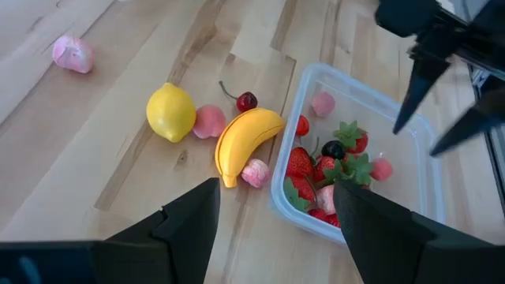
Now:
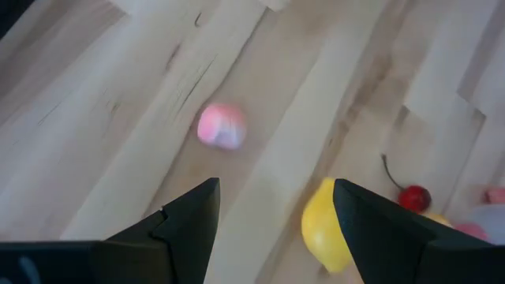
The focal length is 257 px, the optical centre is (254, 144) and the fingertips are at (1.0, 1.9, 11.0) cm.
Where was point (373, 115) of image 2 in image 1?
[207, 58]
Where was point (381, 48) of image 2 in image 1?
[206, 22]
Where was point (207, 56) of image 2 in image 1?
[67, 24]
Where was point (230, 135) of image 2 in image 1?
[76, 51]
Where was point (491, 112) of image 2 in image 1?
[298, 57]
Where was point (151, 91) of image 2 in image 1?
[15, 41]
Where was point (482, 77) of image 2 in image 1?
[286, 39]
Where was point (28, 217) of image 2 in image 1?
out of view
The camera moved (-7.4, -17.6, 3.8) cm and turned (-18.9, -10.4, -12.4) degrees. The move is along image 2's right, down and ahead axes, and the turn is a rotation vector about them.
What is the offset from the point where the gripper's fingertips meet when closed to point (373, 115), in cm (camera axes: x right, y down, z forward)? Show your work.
In image 1: (207, 58)
Lens distortion: small
Corrected for the turn = (207, 58) rotated by (18.9, 10.4, 12.4) degrees = (283, -55)
Disparity in y = -55 - 115 = -170 px
Pixels from centre = -55 - 144 = -199 px
Depth = (focal length * move down - pixels from centre * move ahead) / disparity = (257 * (-17.6) - (-199) * 3.8) / (-170) = (-4523.2 - (-756.2)) / (-170) = -3767 / (-170) = 22.2 cm
Right of the camera = (x - centre x) * depth / focal length = (373 - 254) * 22.2 / 257 = 10.3 cm
Down from the camera = (y - centre y) * depth / focal length = (115 - 144) * 22.2 / 257 = -2.5 cm
From the fingertips = (right, down, depth) - fingertips = (10.3, -2.5, 22.2) - (1.0, 1.9, 11.0) = (9.3, -4.4, 11.2) cm
Between the fingers? no
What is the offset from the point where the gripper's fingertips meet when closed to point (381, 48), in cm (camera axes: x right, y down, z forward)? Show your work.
In image 1: (206, 22)
Lens distortion: small
Corrected for the turn = (206, 22) rotated by (18.9, 10.4, 12.4) degrees = (292, -109)
Disparity in y = -109 - 48 = -157 px
Pixels from centre = -109 - 144 = -253 px
Depth = (focal length * move down - pixels from centre * move ahead) / disparity = (257 * (-17.6) - (-253) * 3.8) / (-157) = (-4523.2 - (-961.4)) / (-157) = -3561.8 / (-157) = 22.7 cm
Right of the camera: about 11.4 cm
Down from the camera: about -8.6 cm
From the fingertips = (right, down, depth) - fingertips = (11.4, -8.6, 22.7) - (1.0, 1.9, 11.0) = (10.4, -10.5, 11.7) cm
Between the fingers? no
